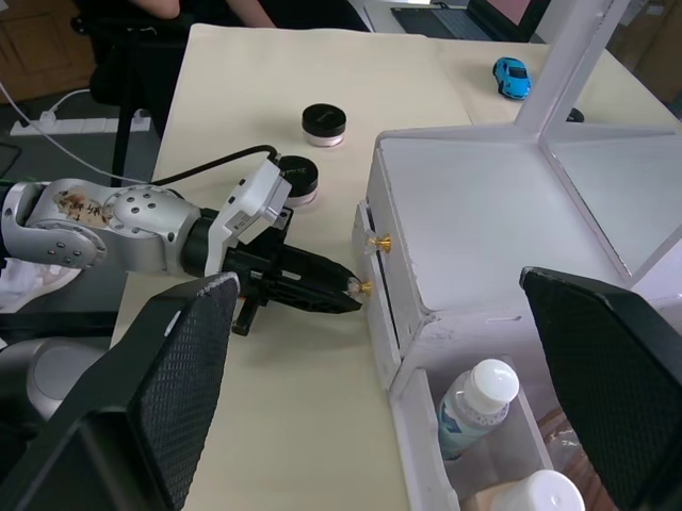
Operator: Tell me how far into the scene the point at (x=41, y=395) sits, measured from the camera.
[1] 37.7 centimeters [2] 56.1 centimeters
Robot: 1
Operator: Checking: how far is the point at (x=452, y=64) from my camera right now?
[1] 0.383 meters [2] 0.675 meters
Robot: 2
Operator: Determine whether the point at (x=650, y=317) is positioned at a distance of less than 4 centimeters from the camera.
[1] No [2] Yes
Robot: 1
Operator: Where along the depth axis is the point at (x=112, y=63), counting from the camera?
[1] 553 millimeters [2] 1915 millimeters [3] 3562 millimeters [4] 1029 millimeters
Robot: 4
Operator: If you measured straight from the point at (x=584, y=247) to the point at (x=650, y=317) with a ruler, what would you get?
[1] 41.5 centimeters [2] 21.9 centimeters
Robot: 2
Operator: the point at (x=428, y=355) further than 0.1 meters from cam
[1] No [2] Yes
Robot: 2
